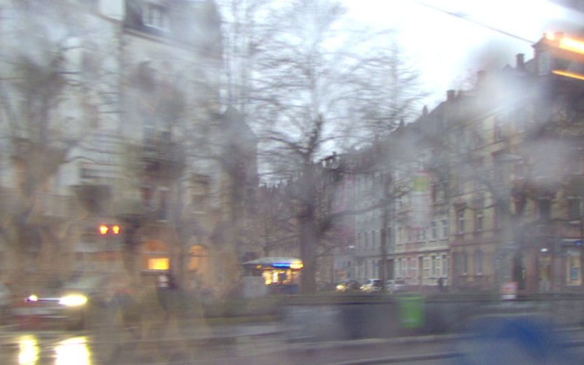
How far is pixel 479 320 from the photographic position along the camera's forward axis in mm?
3283

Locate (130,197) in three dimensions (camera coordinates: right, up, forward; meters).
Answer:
(-2.34, -0.21, 10.04)

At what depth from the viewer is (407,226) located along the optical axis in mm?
14665

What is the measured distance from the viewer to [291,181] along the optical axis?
2594 centimetres

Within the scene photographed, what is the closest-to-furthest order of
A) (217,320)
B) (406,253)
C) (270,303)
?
(406,253)
(217,320)
(270,303)

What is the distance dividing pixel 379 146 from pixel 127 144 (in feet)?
67.5

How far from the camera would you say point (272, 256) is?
2332 inches

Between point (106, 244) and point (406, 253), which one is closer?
point (106, 244)

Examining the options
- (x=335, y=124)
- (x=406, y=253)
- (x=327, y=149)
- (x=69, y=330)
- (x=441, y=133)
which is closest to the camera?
(x=69, y=330)

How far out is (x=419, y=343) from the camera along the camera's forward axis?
11.1 ft

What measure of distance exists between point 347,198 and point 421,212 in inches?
863

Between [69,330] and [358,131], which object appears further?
[358,131]

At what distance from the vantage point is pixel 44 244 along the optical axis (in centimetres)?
3631

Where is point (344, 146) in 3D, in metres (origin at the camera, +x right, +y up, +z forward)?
(2.21, 1.42, 29.94)

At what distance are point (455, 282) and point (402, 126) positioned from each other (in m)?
25.8

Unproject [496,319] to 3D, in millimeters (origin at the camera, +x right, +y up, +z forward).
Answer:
(956, -617, 3229)

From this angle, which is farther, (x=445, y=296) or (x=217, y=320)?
(x=217, y=320)

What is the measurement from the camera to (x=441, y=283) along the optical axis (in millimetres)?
3374

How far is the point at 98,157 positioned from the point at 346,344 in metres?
7.19

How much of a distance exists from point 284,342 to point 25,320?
16.9 ft

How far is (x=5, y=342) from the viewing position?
30.5 ft

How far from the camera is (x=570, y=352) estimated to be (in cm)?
304

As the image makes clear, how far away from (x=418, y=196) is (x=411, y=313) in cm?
1137
